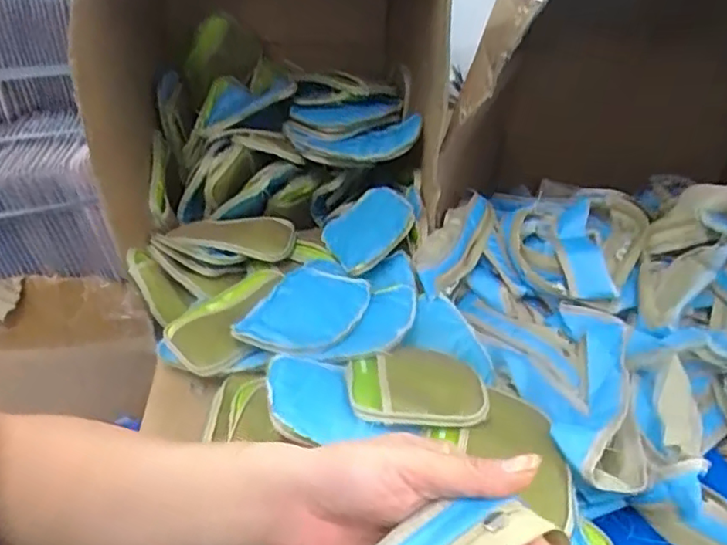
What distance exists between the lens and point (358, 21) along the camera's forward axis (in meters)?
0.977

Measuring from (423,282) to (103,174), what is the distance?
432 millimetres

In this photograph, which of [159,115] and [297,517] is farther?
[159,115]

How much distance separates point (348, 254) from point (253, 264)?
145 millimetres

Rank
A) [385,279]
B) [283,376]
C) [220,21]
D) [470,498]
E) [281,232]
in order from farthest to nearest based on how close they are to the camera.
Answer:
[220,21], [281,232], [385,279], [283,376], [470,498]

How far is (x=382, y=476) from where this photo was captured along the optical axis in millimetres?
288

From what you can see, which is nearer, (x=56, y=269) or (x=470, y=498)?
(x=470, y=498)

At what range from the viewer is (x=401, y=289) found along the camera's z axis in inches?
31.04

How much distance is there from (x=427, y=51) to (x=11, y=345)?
85.0 cm

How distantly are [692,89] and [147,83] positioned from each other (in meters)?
0.981

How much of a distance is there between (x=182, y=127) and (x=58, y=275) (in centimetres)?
34.0

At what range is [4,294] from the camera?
1000 millimetres

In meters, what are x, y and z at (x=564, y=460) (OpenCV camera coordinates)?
(0.184, 0.172, 0.533)

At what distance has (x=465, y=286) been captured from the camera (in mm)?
835

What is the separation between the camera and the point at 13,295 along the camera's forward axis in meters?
1.004

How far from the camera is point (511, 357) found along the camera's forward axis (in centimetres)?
69.3

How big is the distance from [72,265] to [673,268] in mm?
947

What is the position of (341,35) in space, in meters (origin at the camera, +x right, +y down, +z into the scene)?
(-0.037, -0.406, 1.028)

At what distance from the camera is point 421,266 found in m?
0.788

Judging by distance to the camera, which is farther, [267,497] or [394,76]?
[394,76]

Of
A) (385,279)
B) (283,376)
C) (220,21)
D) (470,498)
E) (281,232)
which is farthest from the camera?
(220,21)

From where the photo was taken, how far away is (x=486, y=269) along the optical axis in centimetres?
82.5

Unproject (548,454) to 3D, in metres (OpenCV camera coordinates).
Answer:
(0.176, 0.174, 0.557)
